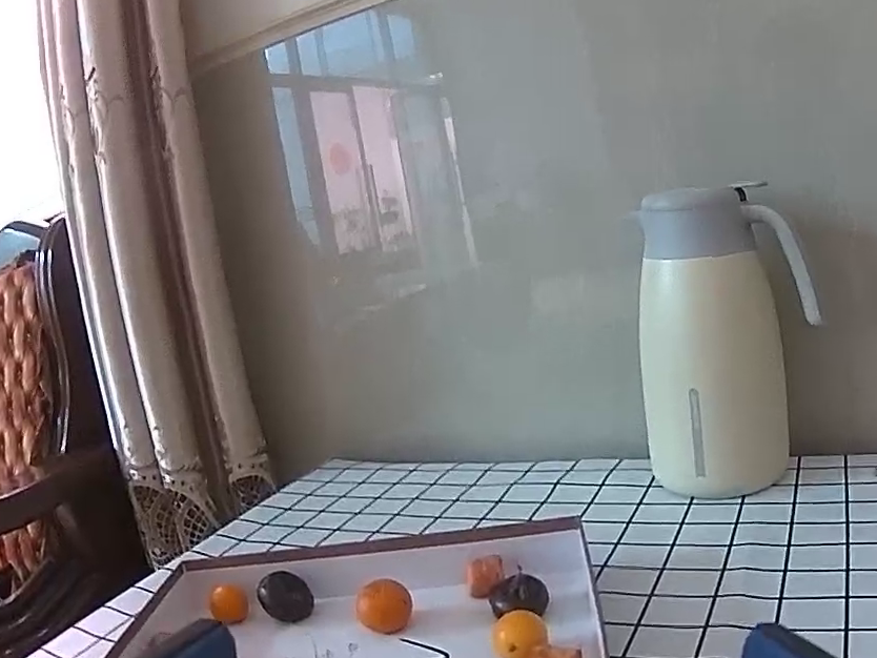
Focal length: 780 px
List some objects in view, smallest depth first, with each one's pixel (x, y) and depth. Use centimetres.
dark purple fruit: [519, 591]; 54.1 cm
orange fruit: [384, 605]; 54.6 cm
dark purple fruit: [283, 595]; 57.9 cm
orange fruit: [227, 602]; 58.6 cm
cream thermos jug: [711, 348]; 64.1 cm

